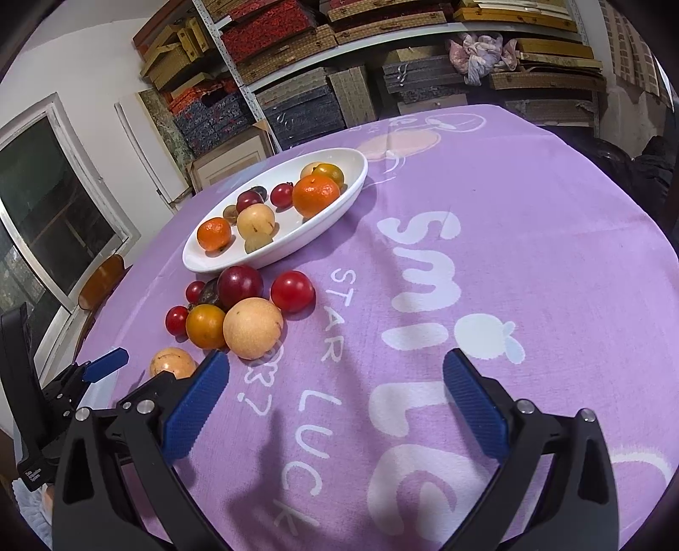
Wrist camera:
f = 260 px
depth at the surface at <176, 371> = 0.158 m
depth at the surface at <141, 219> = 1.189 m
how much farther the surface at <420, 117> is than the surface at <234, 334> = 0.317 m
the surface at <343, 453> camera range = 0.114 m
camera-to-surface at <289, 216> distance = 0.303 m
camera-to-surface at <465, 310> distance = 0.146 m
true distance the surface at <234, 334> to the surface at <465, 310> = 0.151 m
